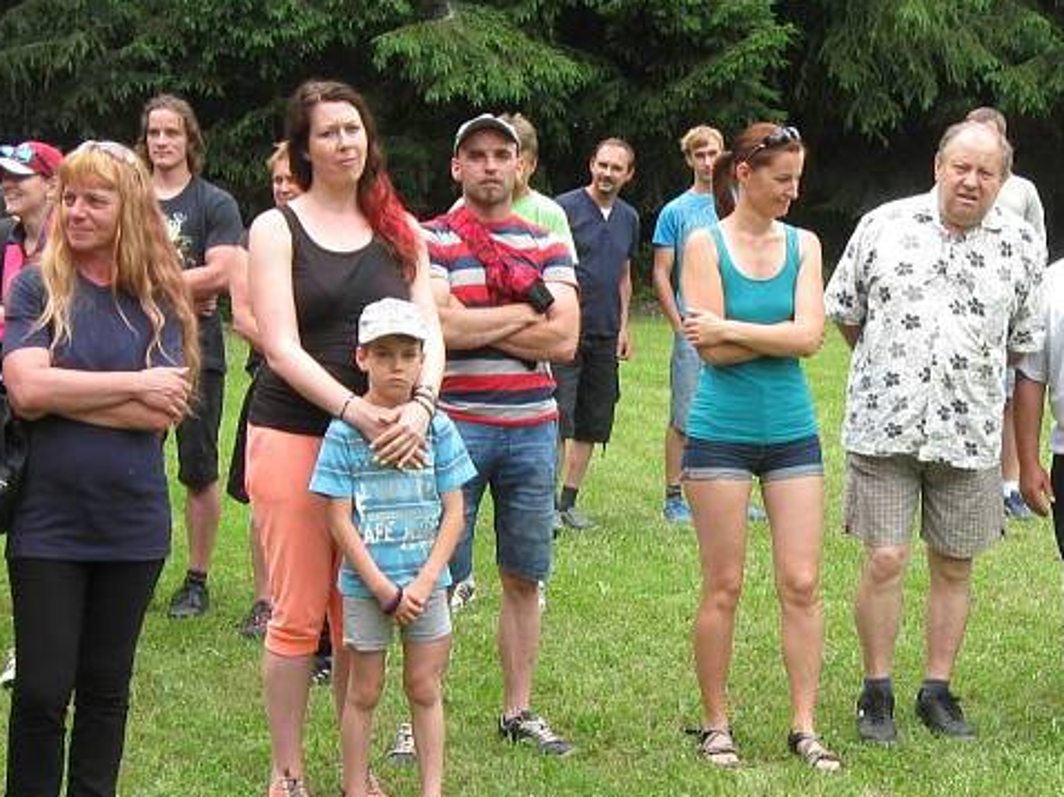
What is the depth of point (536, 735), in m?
5.289
